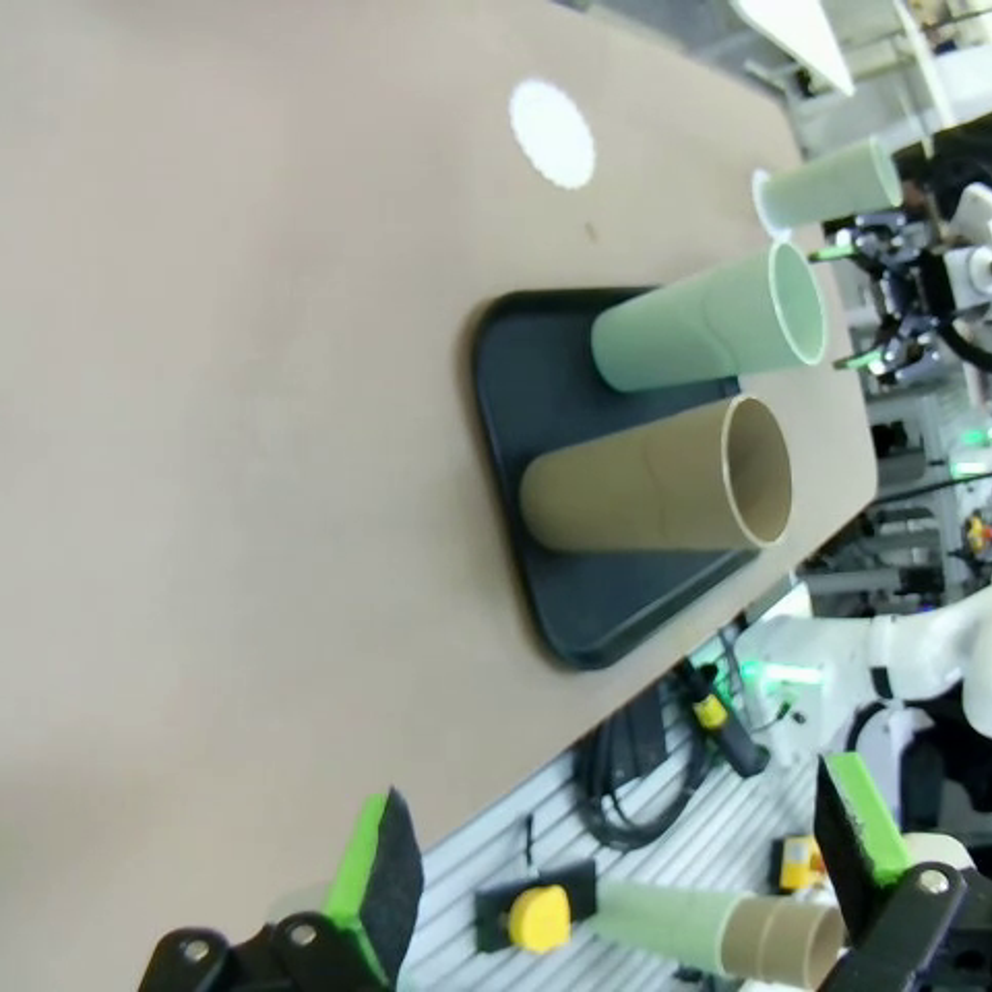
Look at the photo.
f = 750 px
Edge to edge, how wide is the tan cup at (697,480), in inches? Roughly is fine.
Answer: Probably around 3 in.
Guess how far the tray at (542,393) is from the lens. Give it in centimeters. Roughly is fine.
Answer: Estimated at 51 cm.
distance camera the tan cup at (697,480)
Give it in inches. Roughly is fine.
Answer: 15 in from the camera.
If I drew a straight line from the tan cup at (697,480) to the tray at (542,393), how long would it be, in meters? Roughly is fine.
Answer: About 0.17 m.
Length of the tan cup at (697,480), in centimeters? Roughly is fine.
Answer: Looks like 17 cm.
